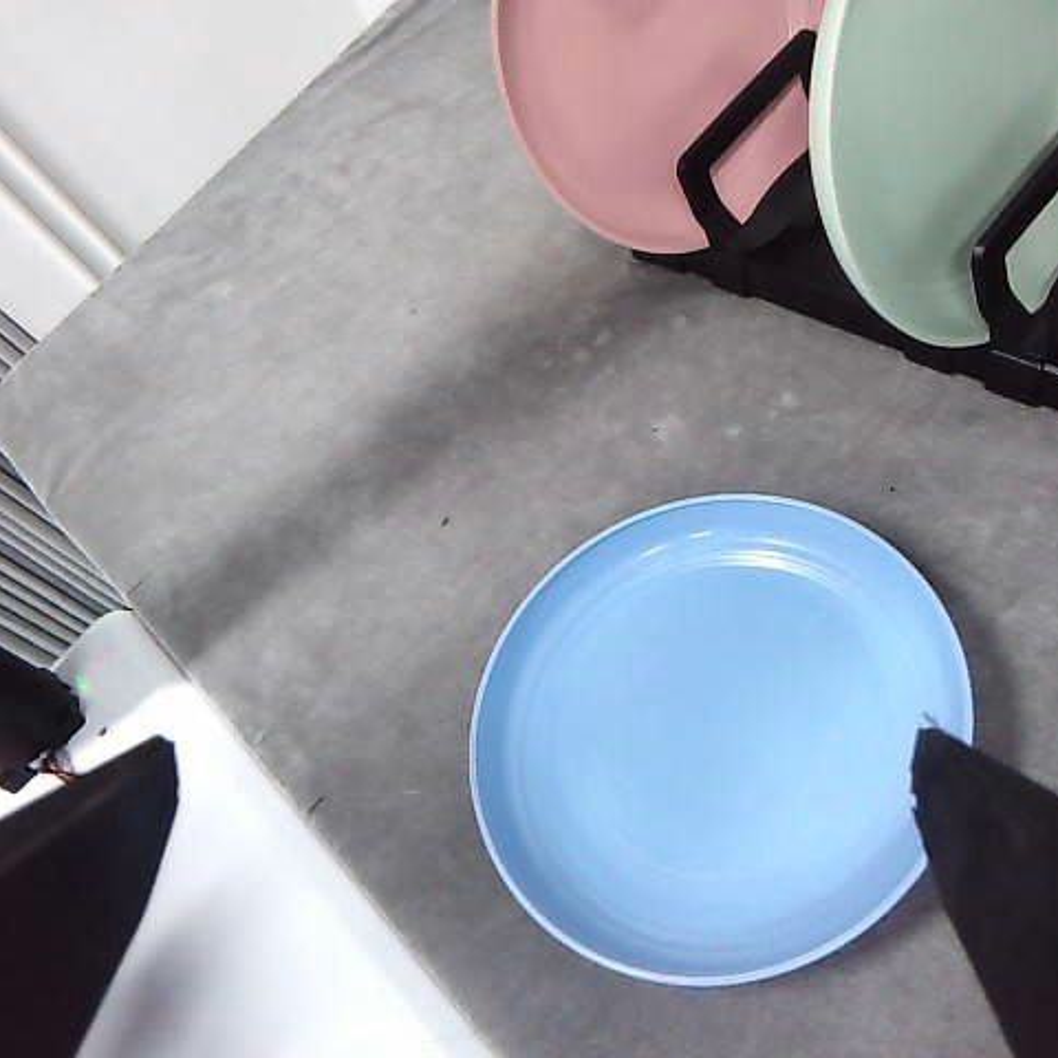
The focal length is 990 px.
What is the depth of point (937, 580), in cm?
40.4
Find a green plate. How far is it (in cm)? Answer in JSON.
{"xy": [940, 98], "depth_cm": 38.5}
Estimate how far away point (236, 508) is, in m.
0.612
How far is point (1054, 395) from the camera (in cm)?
41.7
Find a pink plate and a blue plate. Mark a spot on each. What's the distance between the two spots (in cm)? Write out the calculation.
Pink plate: at (611, 82), depth ≈ 51.0 cm
Blue plate: at (706, 699), depth ≈ 41.0 cm
Difference in the image plane ≈ 30.1 cm
Depth difference = 51.0 - 41.0 = 10.0 cm
Total distance = √(difference in the image plane² + depth difference²) = √(30.1² + 10.0²) = 31.7 cm
